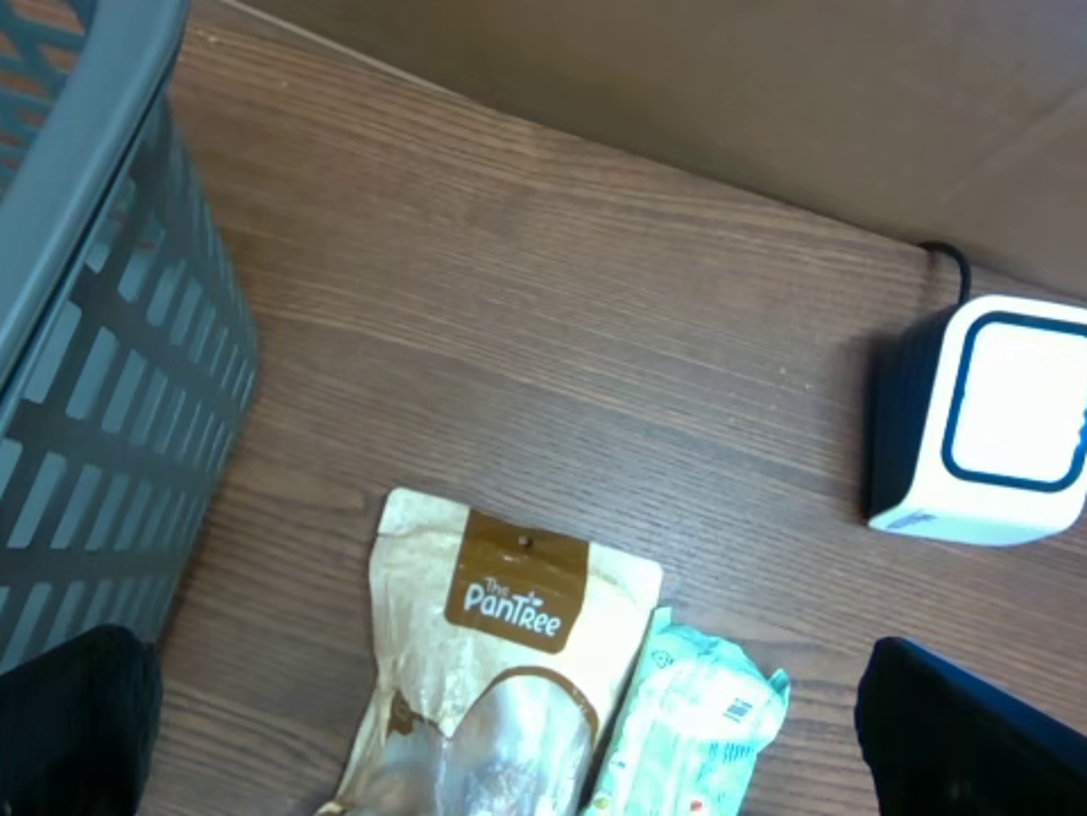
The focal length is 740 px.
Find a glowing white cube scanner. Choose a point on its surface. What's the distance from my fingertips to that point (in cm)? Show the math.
Where the fingertips would meet: at (495, 670), depth ≈ 9.5 cm
Glowing white cube scanner: at (995, 381), depth ≈ 35.9 cm
Forward = object depth - fingertip depth = 35.9 - 9.5 = 26.4 cm
Right of the fingertips ≈ 24.3 cm
Down from the fingertips ≈ -4.8 cm
Distance = sqrt(forward^2 + right^2 + down^2) = sqrt(26.4^2 + 24.3^2 + (-4.8)^2) = 36.2 cm
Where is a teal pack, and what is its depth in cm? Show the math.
Position in the image: (705, 710)
Edges: (622, 710), (754, 757)
Size in pixels = sqrt((754 - 622)^2 + (757 - 710)^2) = 140 px
Actual size ≈ 7.3 cm
Distance = focal length * actual size / size in pixels = 740 * 7.3 / 140 = 38.6 cm
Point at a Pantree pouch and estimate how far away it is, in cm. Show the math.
Position in the image: (512, 604)
Edges: (376, 654), (608, 716)
Size in pixels = sqrt((608 - 376)^2 + (716 - 654)^2) = 240 px
Actual size ≈ 12.2 cm
Distance = focal length * actual size / size in pixels = 740 * 12.2 / 240 = 37.6 cm
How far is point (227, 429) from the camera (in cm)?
37.2
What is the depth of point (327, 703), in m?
0.383
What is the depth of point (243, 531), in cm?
39.9
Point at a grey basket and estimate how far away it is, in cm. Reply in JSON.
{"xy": [19, 343], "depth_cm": 14.9}
